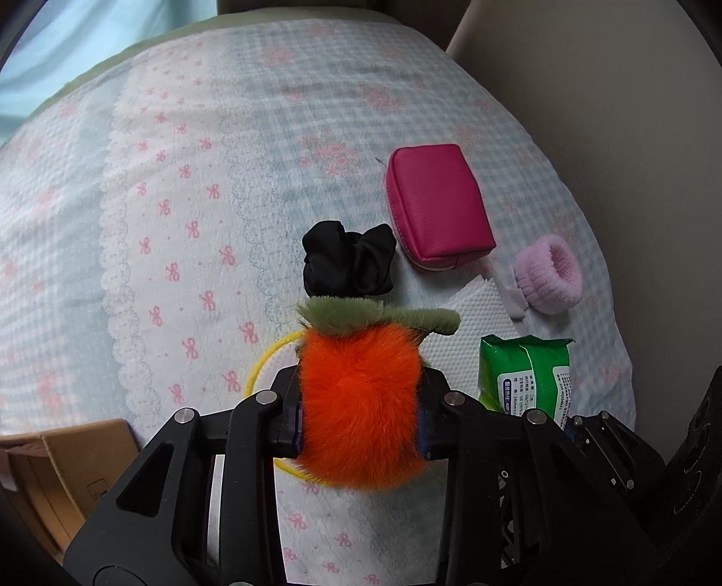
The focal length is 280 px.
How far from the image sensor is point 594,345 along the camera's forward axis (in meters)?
0.243

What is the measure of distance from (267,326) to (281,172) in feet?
0.429

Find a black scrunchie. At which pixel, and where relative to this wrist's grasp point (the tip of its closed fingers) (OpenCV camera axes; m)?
(348, 261), offset (-0.008, -0.044, 0.038)

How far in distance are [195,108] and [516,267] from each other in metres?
0.375

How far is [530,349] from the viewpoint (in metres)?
0.125

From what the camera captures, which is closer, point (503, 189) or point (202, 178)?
point (202, 178)

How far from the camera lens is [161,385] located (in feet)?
0.515

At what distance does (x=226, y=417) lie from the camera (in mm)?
71

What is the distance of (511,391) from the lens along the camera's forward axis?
0.117 m

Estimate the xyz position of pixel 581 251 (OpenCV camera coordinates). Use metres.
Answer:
(0.285, -0.032, 0.277)

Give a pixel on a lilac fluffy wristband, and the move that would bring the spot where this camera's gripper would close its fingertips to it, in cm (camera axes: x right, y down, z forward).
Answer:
(548, 275), offset (16.0, -3.5, 6.8)

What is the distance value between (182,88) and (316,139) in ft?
0.665

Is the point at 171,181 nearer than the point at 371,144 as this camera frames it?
Yes

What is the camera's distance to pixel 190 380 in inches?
6.46

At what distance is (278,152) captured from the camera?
230mm

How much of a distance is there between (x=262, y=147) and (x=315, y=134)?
2.09 inches

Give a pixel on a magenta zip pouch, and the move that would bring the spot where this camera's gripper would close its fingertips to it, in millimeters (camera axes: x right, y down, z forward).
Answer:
(438,207), offset (57, -86, 65)

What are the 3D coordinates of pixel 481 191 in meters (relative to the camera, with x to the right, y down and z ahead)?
(0.126, -0.088, 0.263)

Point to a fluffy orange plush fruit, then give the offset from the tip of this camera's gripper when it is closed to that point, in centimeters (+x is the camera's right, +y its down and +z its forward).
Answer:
(361, 396), offset (0.0, 0.2, -5.1)

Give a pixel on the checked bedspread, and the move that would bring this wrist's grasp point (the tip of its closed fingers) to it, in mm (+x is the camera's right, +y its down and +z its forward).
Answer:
(180, 180), offset (-163, -121, 71)

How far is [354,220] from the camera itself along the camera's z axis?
0.224m

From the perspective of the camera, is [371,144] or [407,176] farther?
[371,144]
